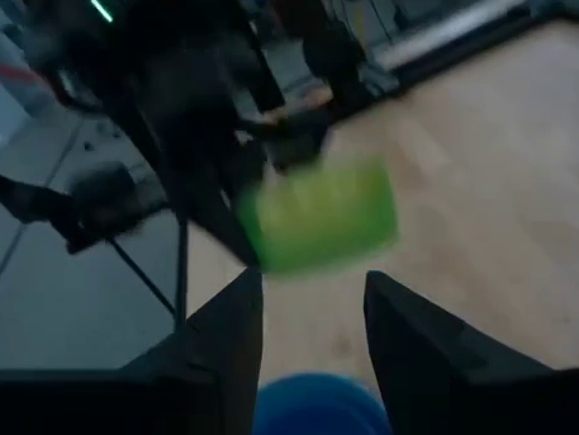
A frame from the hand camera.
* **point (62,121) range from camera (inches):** 180.2
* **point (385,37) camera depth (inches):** 102.4
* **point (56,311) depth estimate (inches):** 81.6
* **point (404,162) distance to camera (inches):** 24.5
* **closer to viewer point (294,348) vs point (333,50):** point (294,348)
